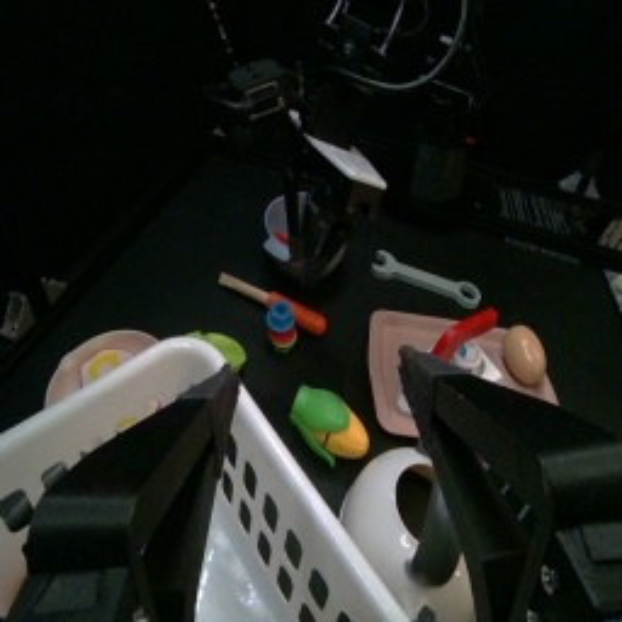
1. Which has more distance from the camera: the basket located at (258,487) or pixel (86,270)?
pixel (86,270)
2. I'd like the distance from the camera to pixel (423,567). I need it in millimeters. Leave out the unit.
265
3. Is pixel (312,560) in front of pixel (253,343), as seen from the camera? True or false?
True
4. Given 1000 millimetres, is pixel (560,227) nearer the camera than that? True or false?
True
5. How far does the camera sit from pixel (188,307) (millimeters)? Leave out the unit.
527
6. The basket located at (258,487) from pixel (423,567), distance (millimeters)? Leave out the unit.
124
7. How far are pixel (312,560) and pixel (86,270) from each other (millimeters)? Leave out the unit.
459
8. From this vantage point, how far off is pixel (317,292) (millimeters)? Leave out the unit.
570
